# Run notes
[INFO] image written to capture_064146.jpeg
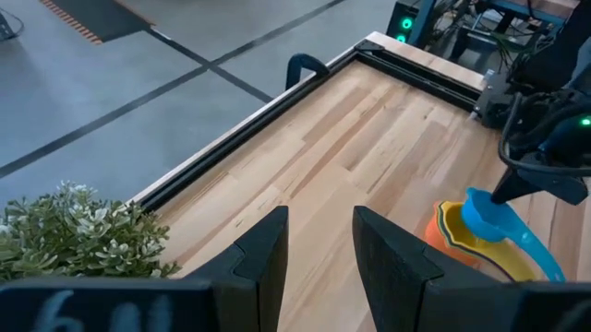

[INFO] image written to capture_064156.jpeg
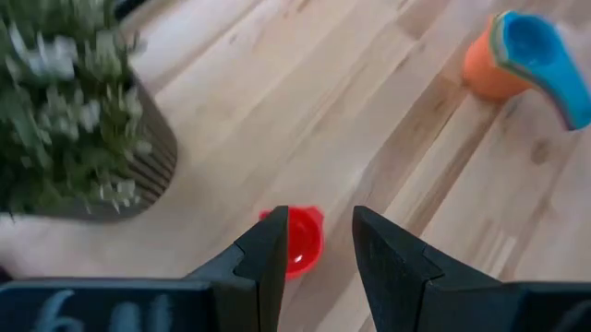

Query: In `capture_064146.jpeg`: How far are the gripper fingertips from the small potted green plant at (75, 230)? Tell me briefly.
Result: approx 0.184 m
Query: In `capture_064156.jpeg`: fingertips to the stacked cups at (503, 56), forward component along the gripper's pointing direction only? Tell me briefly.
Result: Something like 0.231 m.
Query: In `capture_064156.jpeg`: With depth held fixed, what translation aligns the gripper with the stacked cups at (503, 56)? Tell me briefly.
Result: Roughly 0.202 m to the right and 0.060 m up.
